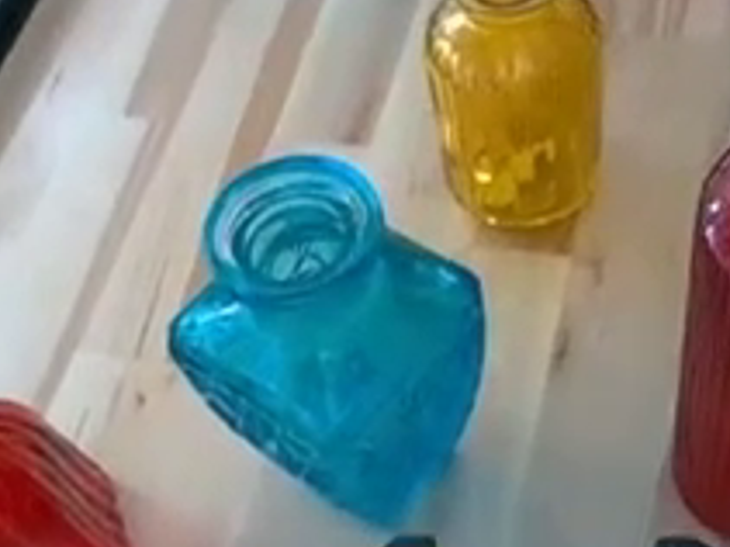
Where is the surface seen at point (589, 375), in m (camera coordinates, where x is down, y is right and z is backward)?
(0.036, 0.079, -0.387)

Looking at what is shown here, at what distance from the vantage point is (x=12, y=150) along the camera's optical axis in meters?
0.505

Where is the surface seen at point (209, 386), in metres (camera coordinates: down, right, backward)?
(0.032, -0.043, -0.315)

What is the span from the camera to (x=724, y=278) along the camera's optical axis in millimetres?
218

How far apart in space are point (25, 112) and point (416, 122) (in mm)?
177

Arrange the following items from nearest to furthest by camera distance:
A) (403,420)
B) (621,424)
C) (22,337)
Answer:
(403,420)
(621,424)
(22,337)

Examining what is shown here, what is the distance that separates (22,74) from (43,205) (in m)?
0.083

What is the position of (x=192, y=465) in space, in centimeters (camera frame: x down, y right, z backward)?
(6.8, -6.0, -39.5)

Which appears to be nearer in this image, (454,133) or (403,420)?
(403,420)

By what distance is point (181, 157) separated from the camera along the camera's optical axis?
19.11 inches

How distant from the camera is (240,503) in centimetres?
38.1

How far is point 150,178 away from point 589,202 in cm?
18.2

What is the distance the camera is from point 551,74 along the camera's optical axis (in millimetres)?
375

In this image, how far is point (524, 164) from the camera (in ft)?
1.323

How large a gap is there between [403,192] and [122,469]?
0.152 meters

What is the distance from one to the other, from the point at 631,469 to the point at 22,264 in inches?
10.07

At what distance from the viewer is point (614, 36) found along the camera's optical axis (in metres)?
0.484

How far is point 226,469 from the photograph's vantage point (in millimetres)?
391

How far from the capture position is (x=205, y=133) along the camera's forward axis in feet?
1.612

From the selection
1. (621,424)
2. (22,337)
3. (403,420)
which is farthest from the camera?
(22,337)

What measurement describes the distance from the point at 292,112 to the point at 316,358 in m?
0.218

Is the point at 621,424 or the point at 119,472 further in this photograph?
the point at 119,472
